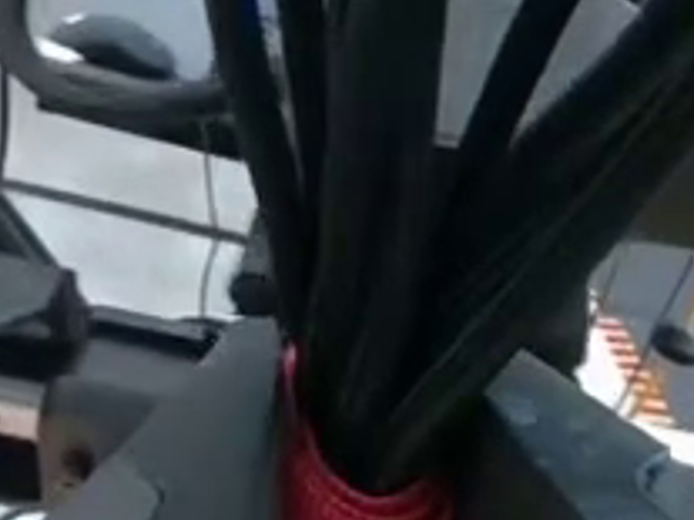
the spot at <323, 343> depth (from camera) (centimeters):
9
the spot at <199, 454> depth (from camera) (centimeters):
8
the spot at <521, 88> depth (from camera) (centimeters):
8
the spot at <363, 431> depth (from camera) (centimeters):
9
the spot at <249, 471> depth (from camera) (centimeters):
8
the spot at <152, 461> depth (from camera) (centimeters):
7
